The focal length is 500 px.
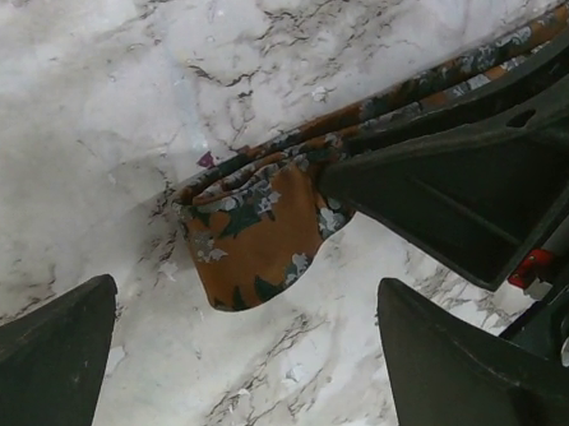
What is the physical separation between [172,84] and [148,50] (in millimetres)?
15

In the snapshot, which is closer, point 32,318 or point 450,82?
point 32,318

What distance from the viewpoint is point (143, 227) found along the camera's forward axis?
191 millimetres

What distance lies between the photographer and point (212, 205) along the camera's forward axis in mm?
165

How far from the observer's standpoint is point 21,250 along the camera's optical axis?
0.168m

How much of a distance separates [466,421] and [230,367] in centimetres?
16.1

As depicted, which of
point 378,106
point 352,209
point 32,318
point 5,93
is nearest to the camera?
point 32,318

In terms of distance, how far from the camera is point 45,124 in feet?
0.539

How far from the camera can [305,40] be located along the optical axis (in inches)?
8.51

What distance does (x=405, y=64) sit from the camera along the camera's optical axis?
25.2 cm

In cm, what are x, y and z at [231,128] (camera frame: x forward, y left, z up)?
(20.4, 2.2, 3.5)

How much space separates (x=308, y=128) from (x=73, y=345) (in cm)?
14.1

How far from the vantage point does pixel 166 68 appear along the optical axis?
18.4 cm

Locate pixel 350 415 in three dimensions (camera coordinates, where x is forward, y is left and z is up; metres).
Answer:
(0.286, -0.038, -0.116)

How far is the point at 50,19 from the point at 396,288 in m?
0.136

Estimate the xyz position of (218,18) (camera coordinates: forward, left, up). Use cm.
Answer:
(19.2, 2.5, 7.4)

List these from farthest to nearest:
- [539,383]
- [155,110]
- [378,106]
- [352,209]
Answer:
[378,106] > [352,209] > [155,110] > [539,383]

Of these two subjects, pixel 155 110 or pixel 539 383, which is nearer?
pixel 539 383

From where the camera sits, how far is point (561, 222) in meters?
0.173

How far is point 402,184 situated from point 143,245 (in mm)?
103

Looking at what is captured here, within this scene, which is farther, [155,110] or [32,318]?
[155,110]

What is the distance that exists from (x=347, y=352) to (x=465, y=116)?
14.0 cm

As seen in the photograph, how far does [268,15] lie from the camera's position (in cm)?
20.4
